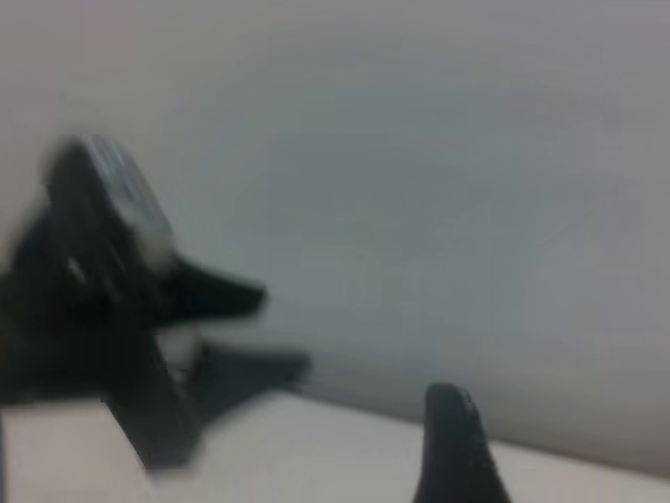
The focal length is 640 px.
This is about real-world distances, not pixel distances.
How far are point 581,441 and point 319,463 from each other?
34.5 centimetres

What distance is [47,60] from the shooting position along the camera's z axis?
2.617 feet

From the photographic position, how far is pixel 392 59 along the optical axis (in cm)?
63.5

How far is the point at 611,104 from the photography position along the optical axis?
58.4cm

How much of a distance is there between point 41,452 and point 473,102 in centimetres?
76.7

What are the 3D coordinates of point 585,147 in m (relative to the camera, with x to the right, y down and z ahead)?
(0.245, -0.106, 0.616)

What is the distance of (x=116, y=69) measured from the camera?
0.77 m

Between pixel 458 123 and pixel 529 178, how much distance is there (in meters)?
0.09

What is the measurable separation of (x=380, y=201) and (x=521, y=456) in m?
0.37

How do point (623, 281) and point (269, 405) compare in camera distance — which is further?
point (269, 405)

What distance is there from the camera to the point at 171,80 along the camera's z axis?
74.6 centimetres

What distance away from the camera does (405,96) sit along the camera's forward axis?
65.3cm

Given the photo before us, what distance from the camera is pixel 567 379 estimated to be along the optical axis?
2.614 ft

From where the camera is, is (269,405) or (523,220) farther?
(269,405)

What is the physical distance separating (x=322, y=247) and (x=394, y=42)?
0.932 feet

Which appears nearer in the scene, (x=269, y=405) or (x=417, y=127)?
(x=417, y=127)

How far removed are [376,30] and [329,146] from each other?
143mm

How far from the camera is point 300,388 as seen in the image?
98.7 centimetres

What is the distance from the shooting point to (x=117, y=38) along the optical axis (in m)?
0.74

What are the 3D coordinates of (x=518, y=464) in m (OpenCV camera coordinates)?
(0.235, 0.258, 0.797)

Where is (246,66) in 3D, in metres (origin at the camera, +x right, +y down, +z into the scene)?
(-0.091, -0.209, 0.699)
